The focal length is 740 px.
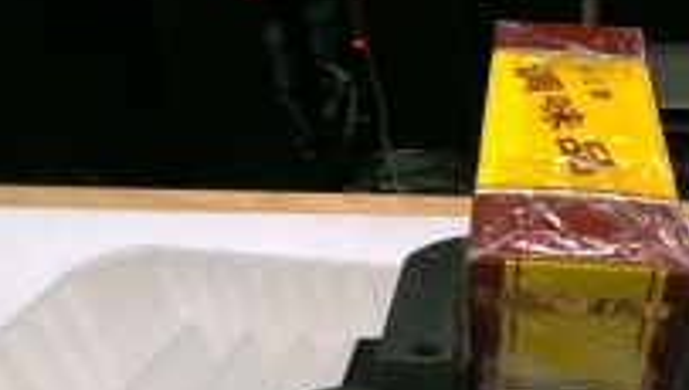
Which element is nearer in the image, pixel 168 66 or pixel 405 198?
pixel 405 198

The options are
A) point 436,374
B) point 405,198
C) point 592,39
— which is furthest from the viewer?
point 405,198

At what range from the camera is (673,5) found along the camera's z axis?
5.238ft

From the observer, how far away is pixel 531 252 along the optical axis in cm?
7.6

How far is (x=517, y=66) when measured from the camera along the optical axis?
0.116m

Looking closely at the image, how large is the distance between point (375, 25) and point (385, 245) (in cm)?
164.4

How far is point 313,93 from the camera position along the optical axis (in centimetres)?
202.7

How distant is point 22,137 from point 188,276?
128.9 cm

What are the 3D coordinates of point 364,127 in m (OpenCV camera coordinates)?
(0.065, -0.184, 2.094)

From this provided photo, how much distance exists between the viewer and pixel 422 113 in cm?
197.1

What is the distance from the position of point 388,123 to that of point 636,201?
2.046 meters

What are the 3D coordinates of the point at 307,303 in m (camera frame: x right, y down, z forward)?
(-0.014, 0.043, 0.295)

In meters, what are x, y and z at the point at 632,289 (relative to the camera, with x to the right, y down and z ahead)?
(0.031, 0.010, 0.075)

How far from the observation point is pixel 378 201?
548 mm

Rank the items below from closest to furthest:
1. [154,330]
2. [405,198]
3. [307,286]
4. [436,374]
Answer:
[436,374] → [307,286] → [154,330] → [405,198]

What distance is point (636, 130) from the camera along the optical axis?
0.094 m

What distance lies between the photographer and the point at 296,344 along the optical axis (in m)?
0.297

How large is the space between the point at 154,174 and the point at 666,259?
1681 mm

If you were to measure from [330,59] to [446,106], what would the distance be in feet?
1.230

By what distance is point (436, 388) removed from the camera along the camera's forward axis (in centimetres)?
7.2

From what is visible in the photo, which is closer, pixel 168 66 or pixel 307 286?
pixel 307 286

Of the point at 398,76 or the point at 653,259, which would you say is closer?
the point at 653,259
